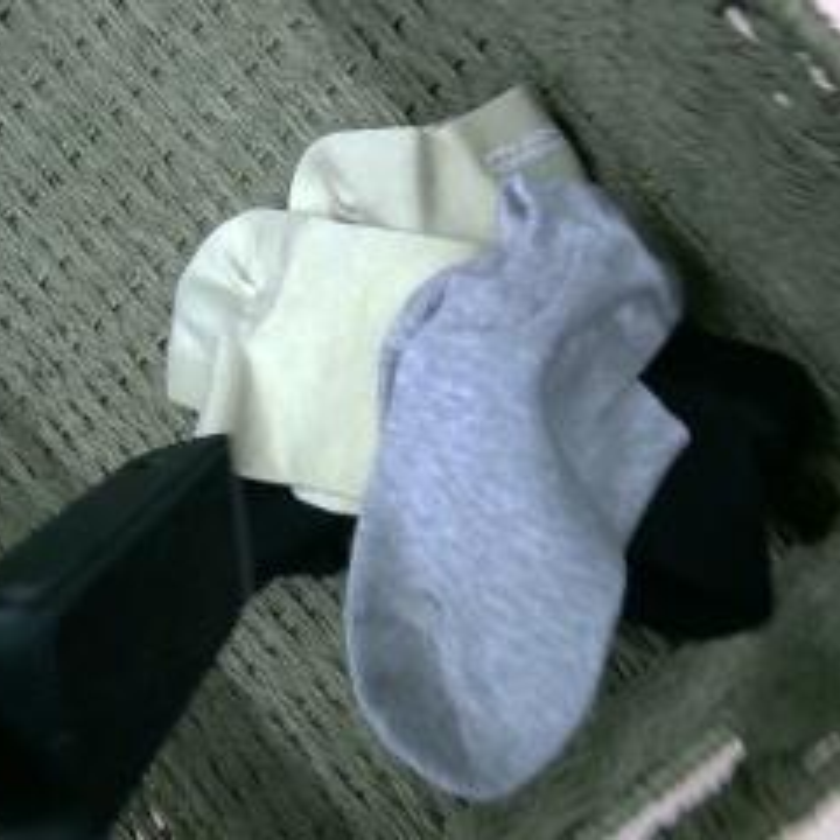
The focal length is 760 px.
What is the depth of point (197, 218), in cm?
25.7
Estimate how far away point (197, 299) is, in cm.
23.9
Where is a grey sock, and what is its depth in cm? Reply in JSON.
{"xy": [533, 442], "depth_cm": 18.4}
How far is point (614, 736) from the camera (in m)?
0.205
